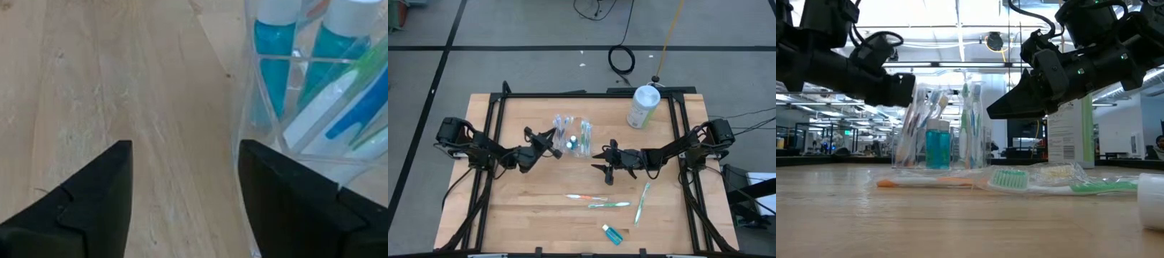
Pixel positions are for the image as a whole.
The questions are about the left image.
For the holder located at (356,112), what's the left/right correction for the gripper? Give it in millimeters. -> 69 right
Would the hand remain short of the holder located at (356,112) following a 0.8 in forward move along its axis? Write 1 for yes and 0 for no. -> 1
